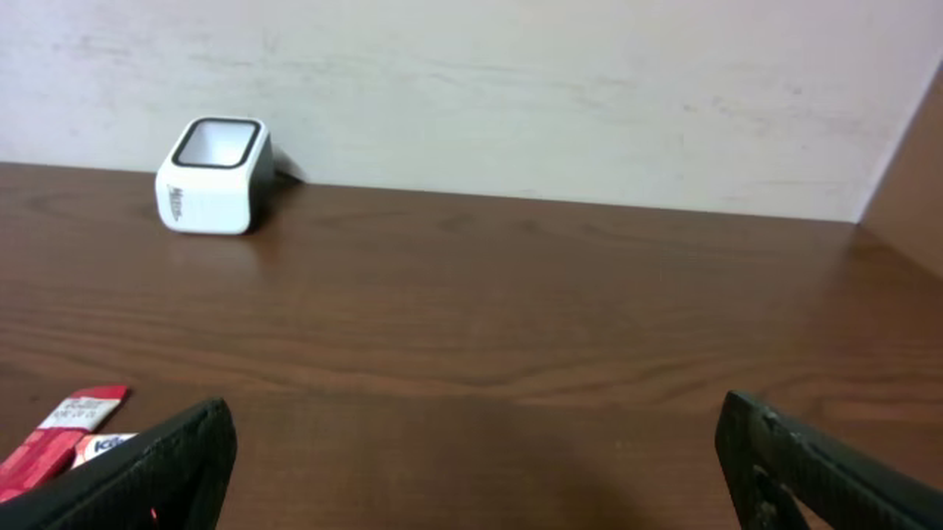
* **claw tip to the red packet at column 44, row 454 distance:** 28.0cm.
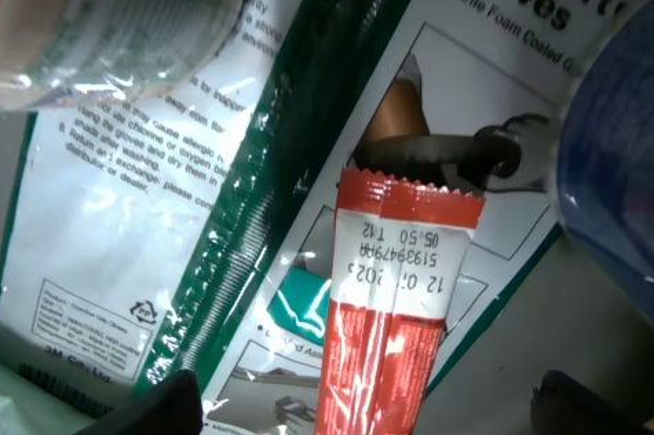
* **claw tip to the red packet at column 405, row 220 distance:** 4.0cm.
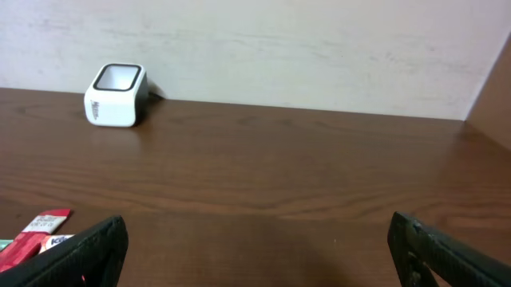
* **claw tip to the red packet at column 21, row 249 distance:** 27.7cm.
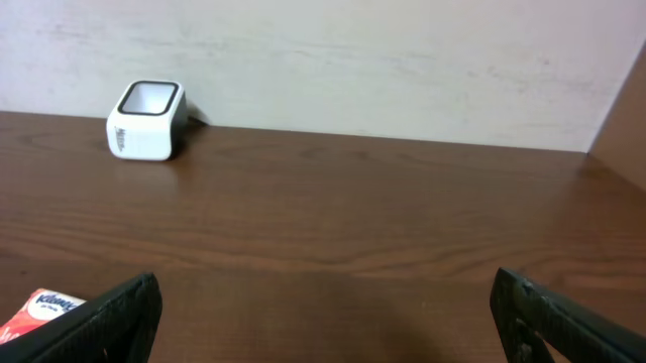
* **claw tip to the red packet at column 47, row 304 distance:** 24.6cm.
